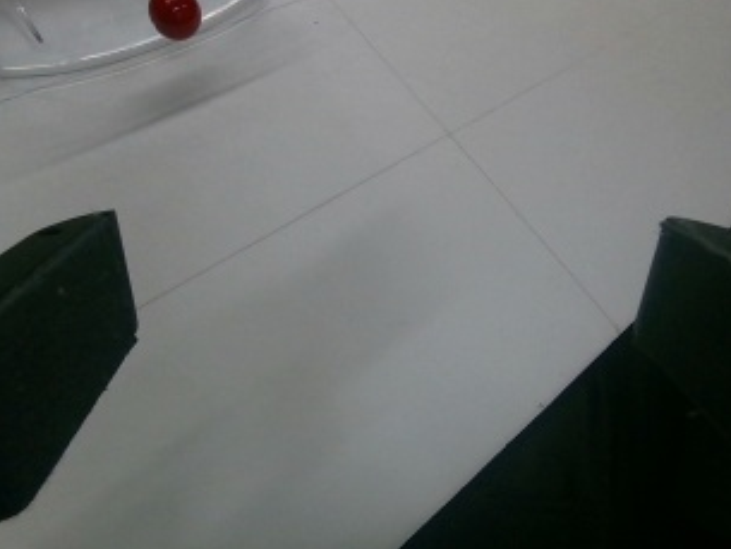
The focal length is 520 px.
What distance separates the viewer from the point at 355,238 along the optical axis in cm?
19.5

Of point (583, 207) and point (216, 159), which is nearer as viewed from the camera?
point (216, 159)

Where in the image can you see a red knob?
[176, 15]

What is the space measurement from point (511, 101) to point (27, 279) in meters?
0.23

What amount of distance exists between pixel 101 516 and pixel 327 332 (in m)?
0.09

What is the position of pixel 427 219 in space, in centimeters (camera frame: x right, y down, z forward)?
(2.4, -2.2, 20.7)

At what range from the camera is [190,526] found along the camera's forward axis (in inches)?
5.64

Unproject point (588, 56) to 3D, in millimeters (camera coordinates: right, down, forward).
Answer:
(114, -112, 271)

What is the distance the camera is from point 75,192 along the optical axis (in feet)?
0.57

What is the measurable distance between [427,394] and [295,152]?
104mm

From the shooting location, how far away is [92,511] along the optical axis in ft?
0.45

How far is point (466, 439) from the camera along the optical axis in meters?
0.17

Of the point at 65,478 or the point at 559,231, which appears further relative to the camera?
the point at 559,231

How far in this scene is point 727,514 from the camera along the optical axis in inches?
7.33

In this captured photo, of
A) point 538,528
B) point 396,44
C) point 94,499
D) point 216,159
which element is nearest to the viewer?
point 94,499

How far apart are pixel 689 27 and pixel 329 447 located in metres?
0.31

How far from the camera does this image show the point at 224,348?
0.17 meters

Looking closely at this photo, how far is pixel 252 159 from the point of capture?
19.7 cm
